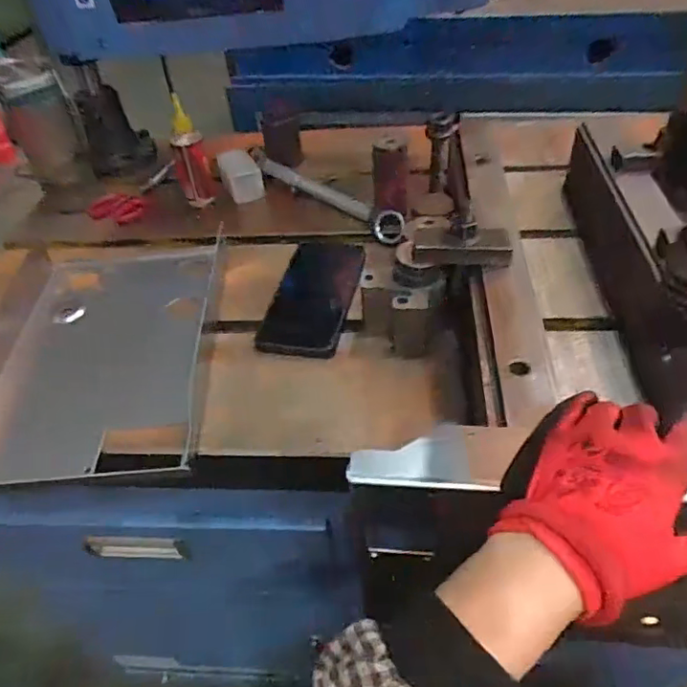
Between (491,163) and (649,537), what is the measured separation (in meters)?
0.436

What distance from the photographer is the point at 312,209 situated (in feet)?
2.441

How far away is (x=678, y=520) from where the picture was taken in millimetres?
294

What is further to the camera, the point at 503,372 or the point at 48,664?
the point at 48,664

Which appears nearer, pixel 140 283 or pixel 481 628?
pixel 481 628

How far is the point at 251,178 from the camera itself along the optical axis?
74.2 cm

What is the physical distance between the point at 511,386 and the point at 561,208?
1.191 feet

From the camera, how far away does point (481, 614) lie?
0.263 m

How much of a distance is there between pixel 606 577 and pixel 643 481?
2.11 inches

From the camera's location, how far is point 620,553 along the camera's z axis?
269mm

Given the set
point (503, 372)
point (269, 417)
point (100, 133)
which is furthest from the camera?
point (100, 133)

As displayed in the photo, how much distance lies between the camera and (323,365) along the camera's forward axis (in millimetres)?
531

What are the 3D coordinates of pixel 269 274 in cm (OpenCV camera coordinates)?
(-8.2, -7.7, 62.3)

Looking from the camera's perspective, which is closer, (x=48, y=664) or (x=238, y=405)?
(x=238, y=405)

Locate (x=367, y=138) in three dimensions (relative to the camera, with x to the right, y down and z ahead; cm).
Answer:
(3.7, -30.7, 84.5)

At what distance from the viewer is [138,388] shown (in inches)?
25.02

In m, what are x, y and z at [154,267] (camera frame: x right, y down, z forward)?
(-0.226, -0.091, 0.675)

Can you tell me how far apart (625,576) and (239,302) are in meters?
0.439

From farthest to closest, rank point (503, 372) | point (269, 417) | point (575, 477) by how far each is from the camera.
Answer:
point (269, 417), point (503, 372), point (575, 477)

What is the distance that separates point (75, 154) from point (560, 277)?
0.682 metres

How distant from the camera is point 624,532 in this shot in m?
0.273

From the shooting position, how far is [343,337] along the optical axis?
0.547 meters

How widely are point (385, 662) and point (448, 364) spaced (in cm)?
27.5
